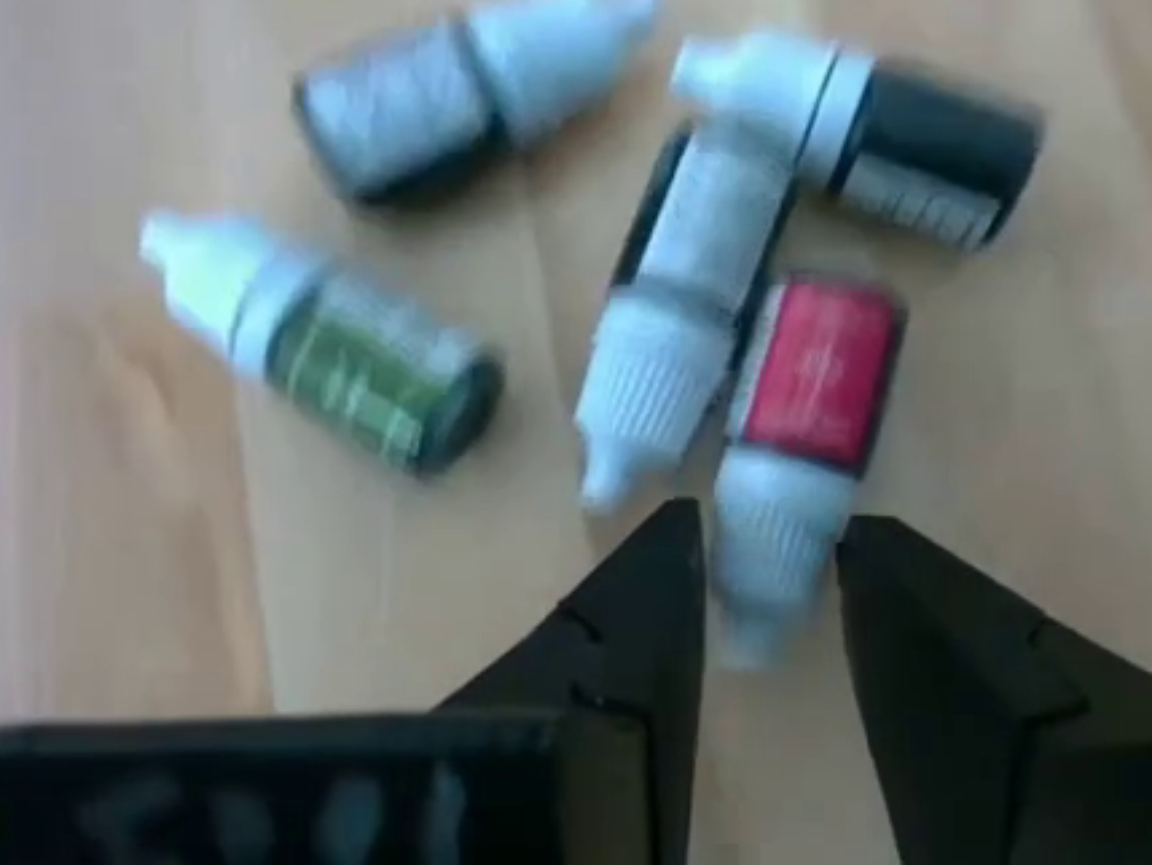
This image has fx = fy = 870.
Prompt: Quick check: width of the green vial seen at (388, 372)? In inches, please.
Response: Something like 0.6 in.

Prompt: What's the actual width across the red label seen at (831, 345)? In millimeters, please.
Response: The red label seen at (831, 345): about 15 mm.

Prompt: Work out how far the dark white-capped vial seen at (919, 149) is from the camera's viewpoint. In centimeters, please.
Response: Roughly 11.0 cm.

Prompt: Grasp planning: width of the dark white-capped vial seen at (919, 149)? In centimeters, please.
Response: Maybe 1.7 cm.

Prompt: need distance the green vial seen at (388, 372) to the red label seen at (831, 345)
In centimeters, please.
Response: Best guess: 5.2 cm.

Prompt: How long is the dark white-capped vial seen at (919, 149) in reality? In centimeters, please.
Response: I'd put the dark white-capped vial seen at (919, 149) at 4.8 cm.

